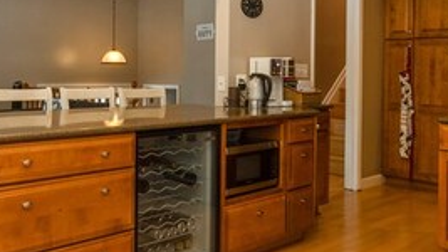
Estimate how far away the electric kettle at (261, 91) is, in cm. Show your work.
Opposite edges: (259, 72), (259, 109)
Physical size: about 26.2 cm
Size in the image = 109 - 72 = 37 px
Focal length: about 520 px
Depth = focal length * physical size / size in the image = 520 * 26.2 / 37 = 368.2 cm
